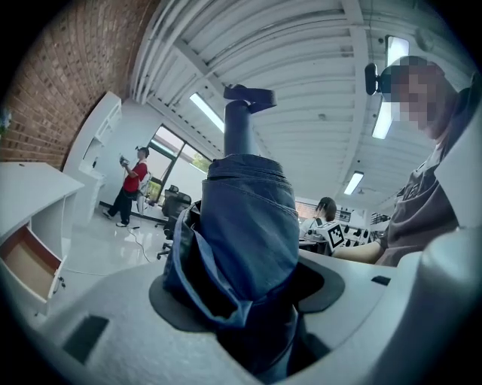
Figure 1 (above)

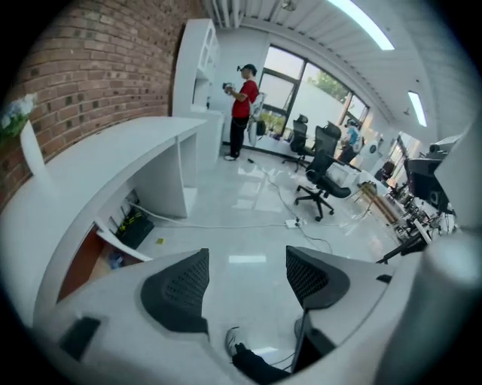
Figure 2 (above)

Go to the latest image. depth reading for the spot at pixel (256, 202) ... 1.3 meters.
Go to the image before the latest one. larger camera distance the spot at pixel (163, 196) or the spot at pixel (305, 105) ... The spot at pixel (163, 196).
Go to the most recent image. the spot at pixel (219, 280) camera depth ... 0.6 meters.
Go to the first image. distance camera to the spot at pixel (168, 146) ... 2.9 meters.
